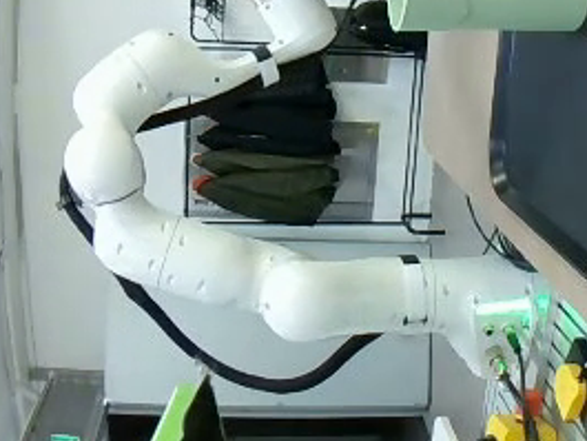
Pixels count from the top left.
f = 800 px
* **the point at x=366, y=107 behind the point at x=410, y=306 (depth) (m):** 3.4
* **the point at x=353, y=116 distance to camera (m):** 4.5
* **the point at x=415, y=85 camera distance (m):** 4.5
